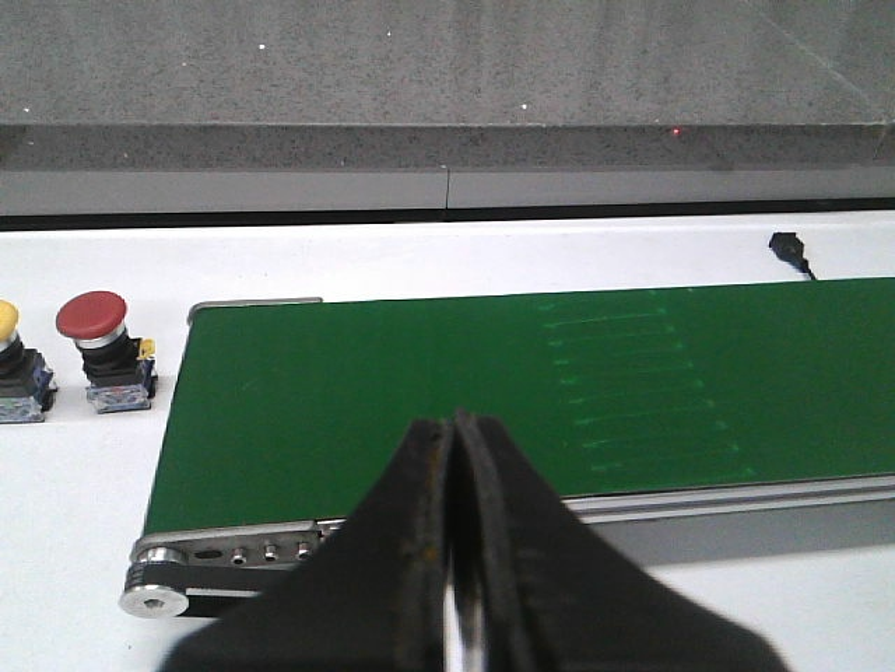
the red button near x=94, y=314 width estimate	3.7 centimetres
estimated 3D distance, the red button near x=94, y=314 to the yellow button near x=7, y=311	5.0 centimetres
